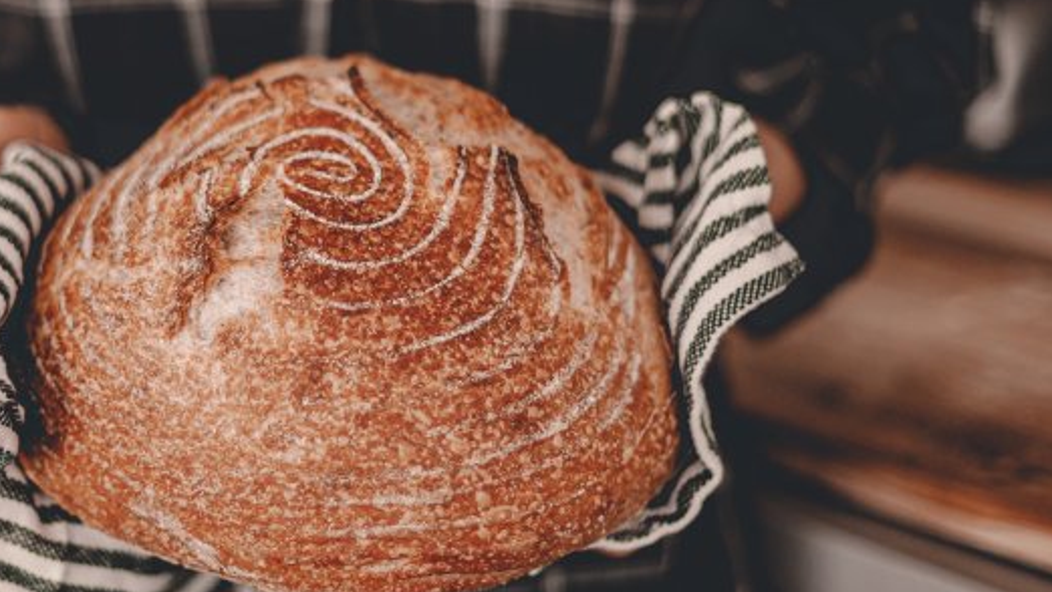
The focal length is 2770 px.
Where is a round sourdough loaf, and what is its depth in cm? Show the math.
Pixel: (351, 343)
Edges: (31, 313), (666, 373)
Apparent size = sqrt((666 - 31)^2 + (373 - 313)^2) = 638 px
True size: about 22.1 cm
Distance = focal length * true size / apparent size = 2770 * 22.1 / 638 = 96.0 cm
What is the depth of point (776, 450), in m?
1.268
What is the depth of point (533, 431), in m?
0.954
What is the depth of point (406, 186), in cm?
96.9
